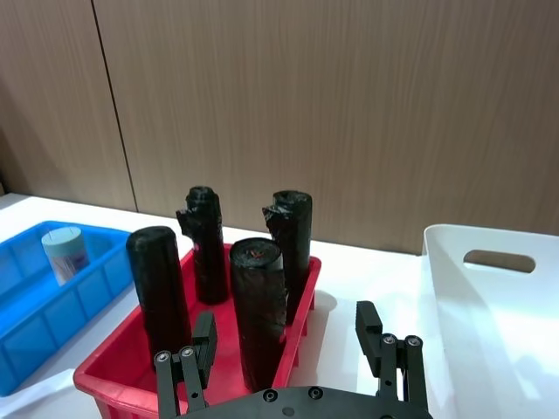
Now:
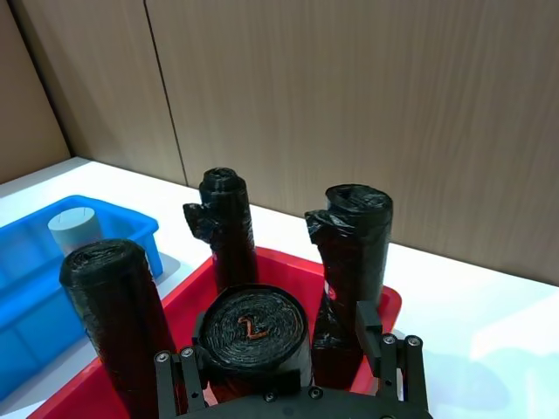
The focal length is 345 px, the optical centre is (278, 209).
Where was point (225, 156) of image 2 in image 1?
[175, 184]
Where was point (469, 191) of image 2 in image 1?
[355, 198]
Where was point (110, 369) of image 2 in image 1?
[149, 312]
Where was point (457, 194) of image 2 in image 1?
[348, 200]
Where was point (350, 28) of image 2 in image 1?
[272, 93]
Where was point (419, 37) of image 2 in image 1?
[316, 102]
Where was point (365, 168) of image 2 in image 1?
[287, 186]
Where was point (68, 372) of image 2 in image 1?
[81, 350]
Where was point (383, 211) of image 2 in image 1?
[307, 202]
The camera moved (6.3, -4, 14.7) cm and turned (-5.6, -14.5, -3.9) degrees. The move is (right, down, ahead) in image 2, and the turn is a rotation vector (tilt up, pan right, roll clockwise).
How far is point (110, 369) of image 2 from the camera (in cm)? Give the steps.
In image 1: (149, 312)
Lens distortion: small
With the camera's turn undone = (149, 312) rotated by (5.6, 14.5, 3.9) degrees = (238, 266)
Disparity in x = 238 - 110 = 128 px
Pixels from centre = 238 - 278 = -40 px
Depth = (focal length * move right - pixels from centre * move ahead) / disparity = (345 * 6.3 - (-40) * 14.7) / 128 = (2173.5 - (-588)) / 128 = 2761.5 / 128 = 21.6 cm
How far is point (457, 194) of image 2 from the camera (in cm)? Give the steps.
In image 1: (348, 200)
Lens distortion: small
With the camera's turn undone = (348, 200) rotated by (5.6, 14.5, 3.9) degrees = (449, 172)
Disparity in y = 172 - 194 = -22 px
Pixels from centre = 172 - 209 = -37 px
Depth = (focal length * move down - pixels from centre * move ahead) / disparity = (345 * (-4) - (-37) * 14.7) / (-22) = (-1380 - (-543.9)) / (-22) = -836.1 / (-22) = 38.0 cm
